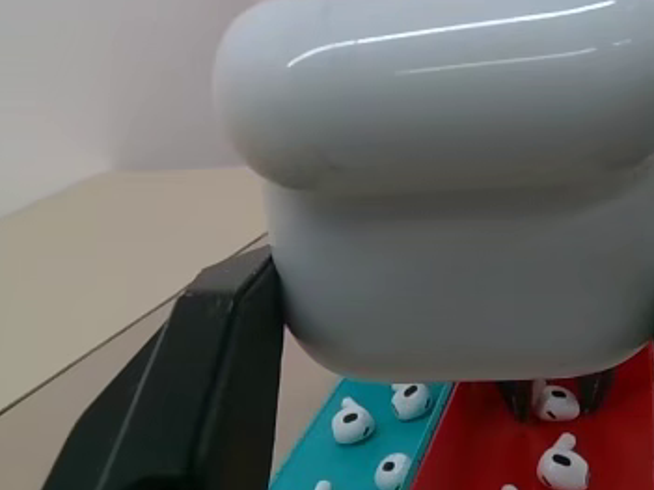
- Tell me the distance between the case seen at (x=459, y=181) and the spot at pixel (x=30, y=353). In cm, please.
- 44.6 centimeters.
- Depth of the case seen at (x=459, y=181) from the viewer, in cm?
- 7.8 centimeters.
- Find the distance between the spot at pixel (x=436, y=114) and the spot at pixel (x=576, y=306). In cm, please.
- 3.1 centimeters.
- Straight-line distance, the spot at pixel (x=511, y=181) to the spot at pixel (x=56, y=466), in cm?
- 5.2 centimeters.
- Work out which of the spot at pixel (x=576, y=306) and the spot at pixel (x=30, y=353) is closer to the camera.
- The spot at pixel (x=576, y=306).
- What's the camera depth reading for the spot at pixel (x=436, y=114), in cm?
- 7.3 centimeters.
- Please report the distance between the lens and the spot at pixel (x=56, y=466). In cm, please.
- 6.7 centimeters.
